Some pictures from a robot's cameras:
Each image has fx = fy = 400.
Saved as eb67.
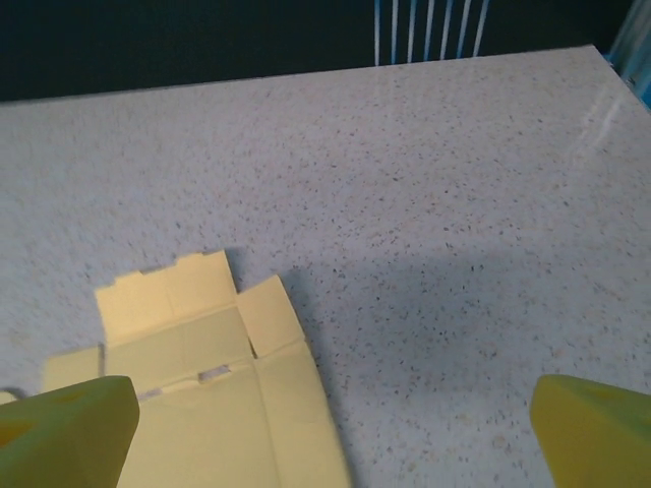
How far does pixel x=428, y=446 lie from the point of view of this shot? 22.3 centimeters.
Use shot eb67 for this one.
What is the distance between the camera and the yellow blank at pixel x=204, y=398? 25.1 centimeters.
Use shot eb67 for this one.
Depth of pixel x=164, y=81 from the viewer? 46.5 centimeters.
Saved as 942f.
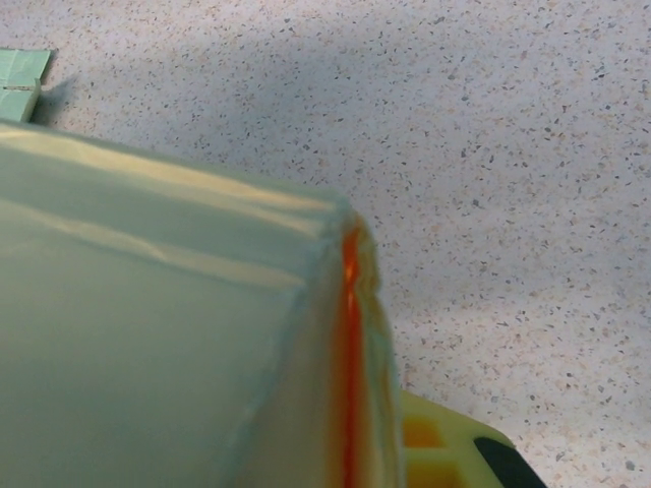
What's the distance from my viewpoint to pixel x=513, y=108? 23.3 centimeters.
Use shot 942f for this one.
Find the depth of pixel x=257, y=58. 28.8 centimeters.
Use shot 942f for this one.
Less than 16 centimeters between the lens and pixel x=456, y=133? No.
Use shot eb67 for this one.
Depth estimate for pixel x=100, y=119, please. 44.4 centimeters.
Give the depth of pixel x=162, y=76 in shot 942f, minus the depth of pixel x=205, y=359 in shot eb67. 4.2 centimeters.
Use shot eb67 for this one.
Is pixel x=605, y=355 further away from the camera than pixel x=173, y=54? No.
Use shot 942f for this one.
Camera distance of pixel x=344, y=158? 25.3 centimeters.
